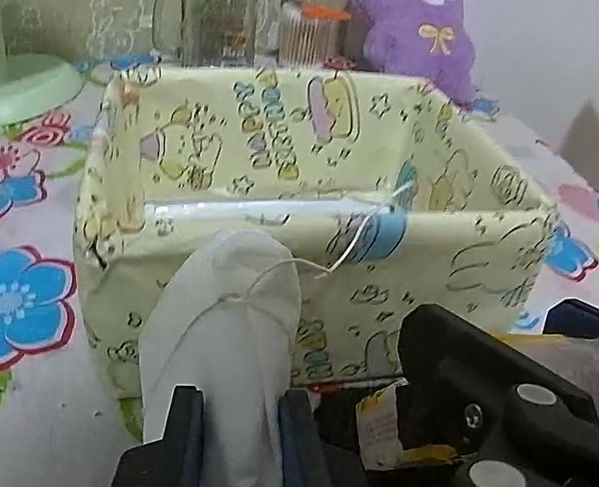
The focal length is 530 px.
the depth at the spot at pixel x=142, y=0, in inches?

Approximately 22.3 in

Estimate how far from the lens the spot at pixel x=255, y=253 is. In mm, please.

Approximately 137 mm

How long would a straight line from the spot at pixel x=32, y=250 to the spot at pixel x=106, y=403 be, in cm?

Approximately 12.7 cm

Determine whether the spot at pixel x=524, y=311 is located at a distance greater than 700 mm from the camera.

No

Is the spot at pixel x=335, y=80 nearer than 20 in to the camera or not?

Yes

